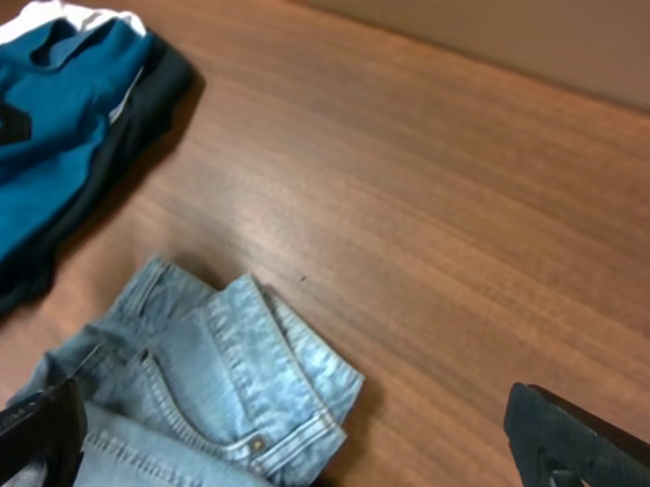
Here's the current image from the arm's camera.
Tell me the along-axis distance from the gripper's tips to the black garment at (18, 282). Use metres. 0.267 metres
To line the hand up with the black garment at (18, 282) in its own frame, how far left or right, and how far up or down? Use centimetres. left by 25.9 centimetres; down by 12.4 centimetres
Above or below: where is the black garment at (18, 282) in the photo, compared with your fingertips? above
